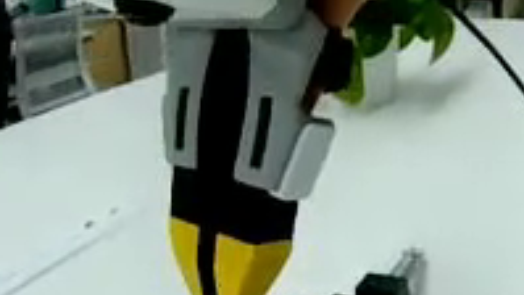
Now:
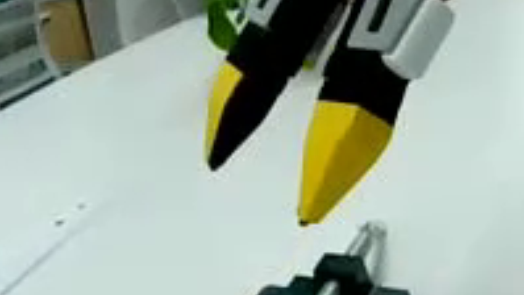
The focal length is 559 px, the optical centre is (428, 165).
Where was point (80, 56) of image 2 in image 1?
[117, 76]
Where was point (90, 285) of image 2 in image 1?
[116, 287]
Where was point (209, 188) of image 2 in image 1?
hidden
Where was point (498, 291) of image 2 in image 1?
out of view
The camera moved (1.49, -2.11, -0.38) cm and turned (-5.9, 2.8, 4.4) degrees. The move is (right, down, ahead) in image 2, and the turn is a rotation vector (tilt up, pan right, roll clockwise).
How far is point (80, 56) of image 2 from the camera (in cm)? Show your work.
Same point in image 1: (117, 76)
Lens distortion: too large to triangulate
Estimated depth ≈ 411.9 cm
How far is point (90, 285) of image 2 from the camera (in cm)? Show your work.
Same point in image 1: (116, 287)
Lens distortion: too large to triangulate
Estimated depth ≈ 39.0 cm
